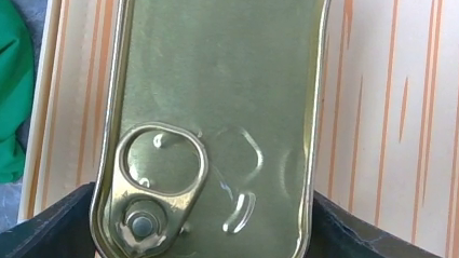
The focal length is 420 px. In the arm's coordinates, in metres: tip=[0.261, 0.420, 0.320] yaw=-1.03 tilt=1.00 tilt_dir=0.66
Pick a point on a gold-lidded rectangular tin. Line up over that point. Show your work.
Gold-lidded rectangular tin: pixel (202, 201)
Where the gripper would land: (193, 198)
Gap right in the image ≈ 0.010 m
Gap up in the image ≈ 0.000 m
Image right, in the arm's axes = (cos(yaw), sin(yaw)) = (cos(-1.03), sin(-1.03)) = (0.515, -0.857)
Image up, in the arm's axes = (-sin(yaw), cos(yaw)) = (0.857, 0.515)
Move = gap right × image right + gap up × image up = 0.010 × (0.515, -0.857) + 0.000 × (0.857, 0.515) = (0.005, -0.009) m
Target = tip + move = (0.261, 0.420) + (0.005, -0.009) = (0.266, 0.411) m
Length of the move = √(0.005² + (-0.009)²) = 0.010 m
Lined up to begin with (within 0.02 m)? 0.010 < 0.02, so yes
